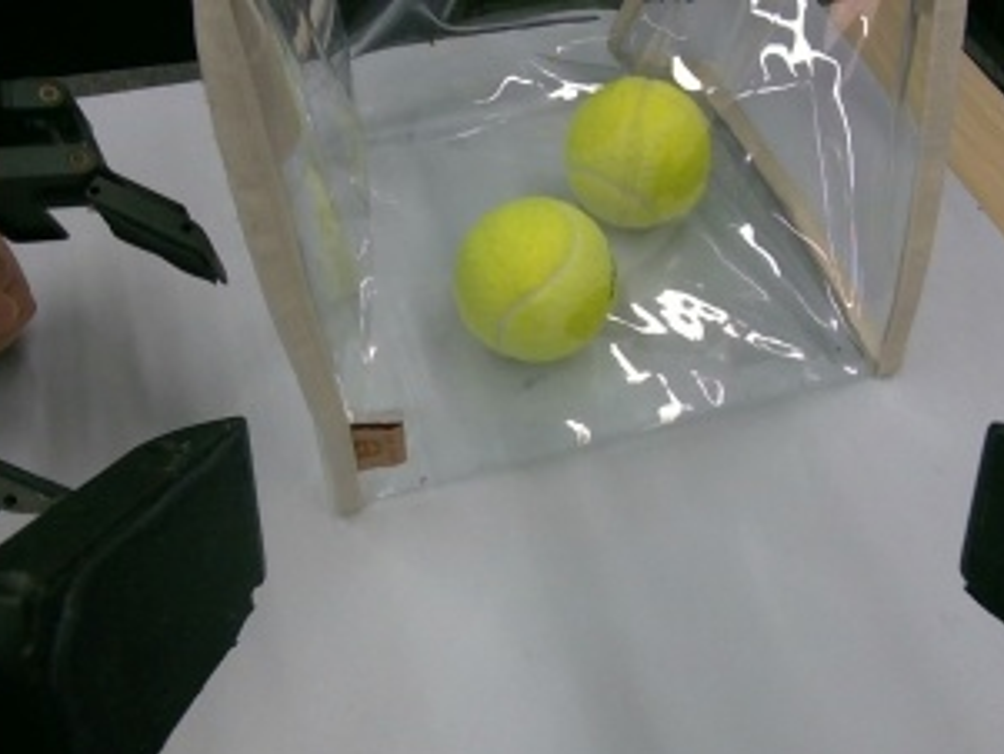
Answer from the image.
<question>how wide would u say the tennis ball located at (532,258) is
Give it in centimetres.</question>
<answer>6.2 centimetres.</answer>
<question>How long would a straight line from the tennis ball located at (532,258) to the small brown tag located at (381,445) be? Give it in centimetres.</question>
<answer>8.9 centimetres.</answer>
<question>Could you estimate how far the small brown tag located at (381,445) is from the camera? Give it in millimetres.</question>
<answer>249 millimetres.</answer>
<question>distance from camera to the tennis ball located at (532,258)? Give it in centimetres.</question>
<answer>27.3 centimetres.</answer>
